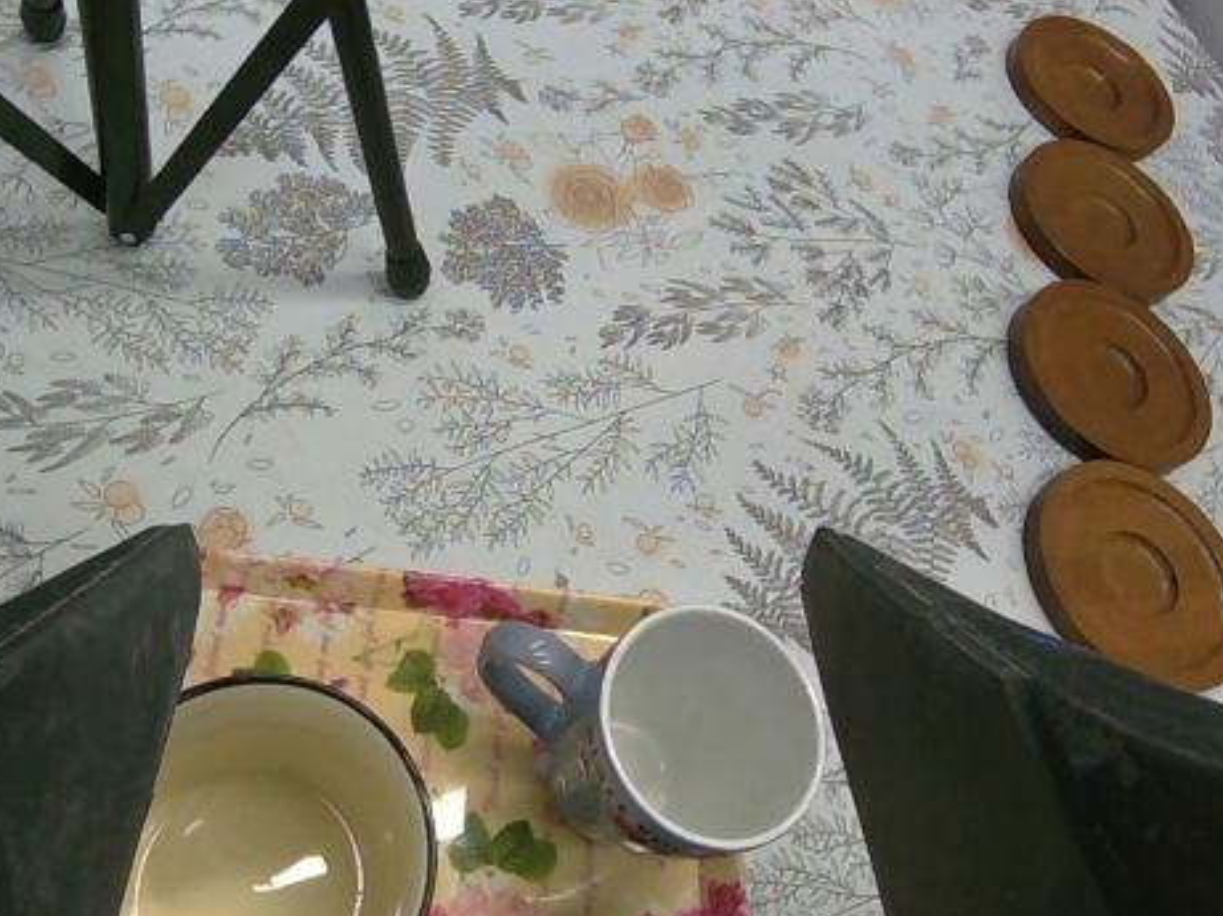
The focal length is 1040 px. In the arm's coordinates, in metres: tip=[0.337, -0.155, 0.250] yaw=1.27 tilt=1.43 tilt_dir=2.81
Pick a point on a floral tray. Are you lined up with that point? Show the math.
Floral tray: at (529, 890)
Going straight down, the gripper lands at: (323, 828)
Offset right in the image ≈ 0.069 m
Offset up in the image ≈ -0.014 m
Image right, in the arm's axes = (cos(yaw), sin(yaw)) = (cos(1.27), sin(1.27)) = (0.296, 0.955)
Image up, in the arm's axes = (-sin(yaw), cos(yaw)) = (-0.955, 0.296)
Move = offset right × image right + offset up × image up = 0.069 × (0.296, 0.955) + (-0.014) × (-0.955, 0.296) = (0.034, 0.062) m
Goal = tip + move = (0.337, -0.155) + (0.034, 0.062) = (0.371, -0.093) m
Length of the move = √(0.034² + 0.062²) = 0.071 m
Lined up (within 0.02 m)? 0.071 ≥ 0.02, so no
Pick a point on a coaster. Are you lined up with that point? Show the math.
Coaster: at (1136, 580)
Going straight down, the gripper lands at: (323, 828)
Offset right in the image ≈ 0.351 m
Offset up in the image ≈ 0.125 m
Image right, in the arm's axes = (cos(yaw), sin(yaw)) = (cos(1.27), sin(1.27)) = (0.296, 0.955)
Image up, in the arm's axes = (-sin(yaw), cos(yaw)) = (-0.955, 0.296)
Move = offset right × image right + offset up × image up = 0.351 × (0.296, 0.955) + 0.125 × (-0.955, 0.296) = (-0.015, 0.372) m
Goal = tip + move = (0.337, -0.155) + (-0.015, 0.372) = (0.322, 0.217) m
Length of the move = √((-0.015)² + 0.372²) = 0.372 m
Lined up (within 0.02 m)? 0.372 ≥ 0.02, so no
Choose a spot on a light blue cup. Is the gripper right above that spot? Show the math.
Light blue cup: at (683, 739)
Going straight down, the gripper lands at: (323, 828)
Offset right in the image ≈ 0.111 m
Offset up in the image ≈ 0.029 m
Image right, in the arm's axes = (cos(yaw), sin(yaw)) = (cos(1.27), sin(1.27)) = (0.296, 0.955)
Image up, in the arm's axes = (-sin(yaw), cos(yaw)) = (-0.955, 0.296)
Move = offset right × image right + offset up × image up = 0.111 × (0.296, 0.955) + 0.029 × (-0.955, 0.296) = (0.005, 0.115) m
Goal = tip + move = (0.337, -0.155) + (0.005, 0.115) = (0.342, -0.040) m
Length of the move = √(0.005² + 0.115²) = 0.115 m
Lined up (within 0.02 m)? 0.115 ≥ 0.02, so no
